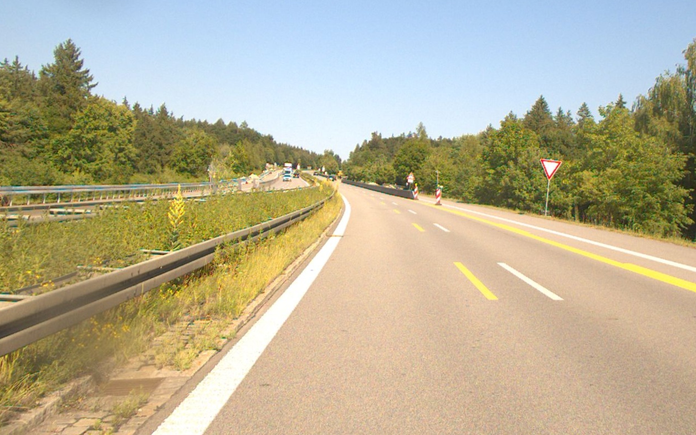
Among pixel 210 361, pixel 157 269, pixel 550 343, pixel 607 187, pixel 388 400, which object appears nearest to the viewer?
pixel 388 400

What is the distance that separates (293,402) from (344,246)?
601 inches

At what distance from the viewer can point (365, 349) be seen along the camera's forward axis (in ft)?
27.3

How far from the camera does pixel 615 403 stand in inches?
241

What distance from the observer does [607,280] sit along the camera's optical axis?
14282 millimetres

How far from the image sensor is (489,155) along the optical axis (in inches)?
2800

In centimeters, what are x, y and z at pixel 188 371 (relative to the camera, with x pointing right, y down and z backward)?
(-129, 118, -739)

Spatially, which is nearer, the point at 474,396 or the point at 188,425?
the point at 188,425

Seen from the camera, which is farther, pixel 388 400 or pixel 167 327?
pixel 167 327

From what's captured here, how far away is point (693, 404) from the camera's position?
6118mm

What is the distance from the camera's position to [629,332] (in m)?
9.12

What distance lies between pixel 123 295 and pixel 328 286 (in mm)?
5828

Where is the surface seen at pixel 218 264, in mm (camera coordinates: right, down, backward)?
(-1691, 577, -11877)

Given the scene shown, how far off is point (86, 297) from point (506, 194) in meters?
63.7

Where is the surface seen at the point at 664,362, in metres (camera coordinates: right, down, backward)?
(2.71, 1.19, -7.55)

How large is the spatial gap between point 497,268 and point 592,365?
872 cm

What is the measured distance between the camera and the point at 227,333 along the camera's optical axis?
8943 millimetres

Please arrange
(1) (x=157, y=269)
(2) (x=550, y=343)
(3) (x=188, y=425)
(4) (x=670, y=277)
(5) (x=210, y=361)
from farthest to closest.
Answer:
(4) (x=670, y=277) → (1) (x=157, y=269) → (2) (x=550, y=343) → (5) (x=210, y=361) → (3) (x=188, y=425)

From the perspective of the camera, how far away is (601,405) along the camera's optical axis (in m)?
6.10

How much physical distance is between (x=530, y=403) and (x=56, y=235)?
4867 mm

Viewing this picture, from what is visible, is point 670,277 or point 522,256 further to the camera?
point 522,256

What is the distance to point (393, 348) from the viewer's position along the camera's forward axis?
27.3 ft

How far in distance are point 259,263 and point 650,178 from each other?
3310 centimetres
